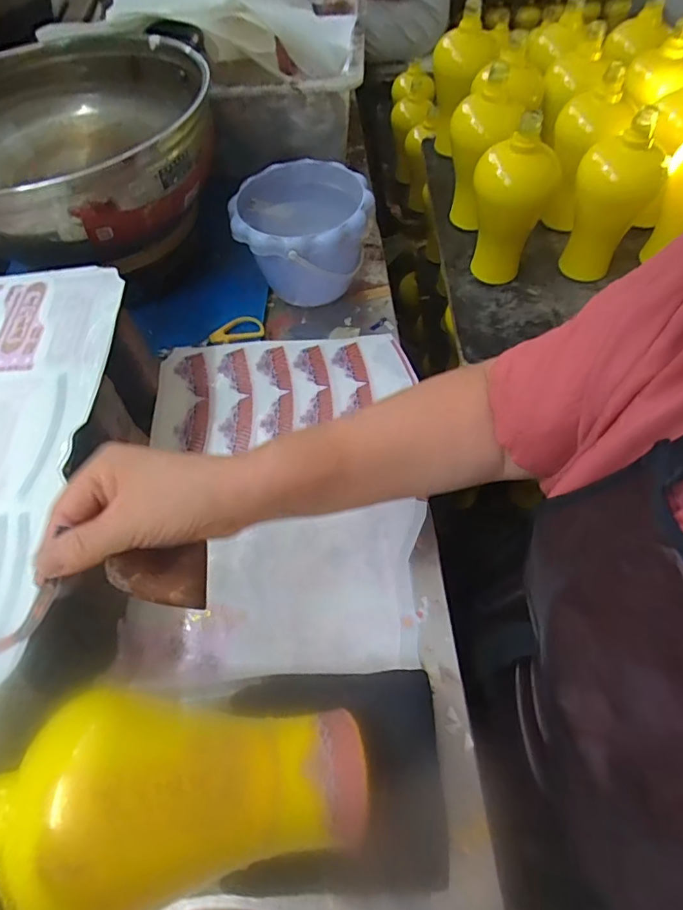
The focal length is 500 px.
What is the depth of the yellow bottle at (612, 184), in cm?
65.4
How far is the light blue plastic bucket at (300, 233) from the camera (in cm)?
60.4
